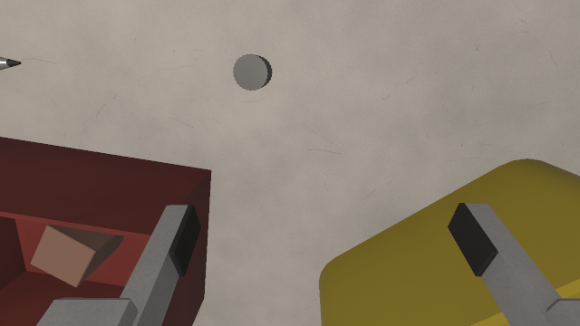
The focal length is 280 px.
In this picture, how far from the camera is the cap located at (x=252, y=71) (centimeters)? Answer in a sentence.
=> I'd say 13.6 cm.
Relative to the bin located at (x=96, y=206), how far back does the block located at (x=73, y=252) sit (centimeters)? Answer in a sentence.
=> That's about 3.1 cm.
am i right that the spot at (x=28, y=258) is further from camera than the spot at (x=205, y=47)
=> yes
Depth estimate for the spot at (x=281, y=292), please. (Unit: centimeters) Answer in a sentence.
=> I'd say 20.7 cm.
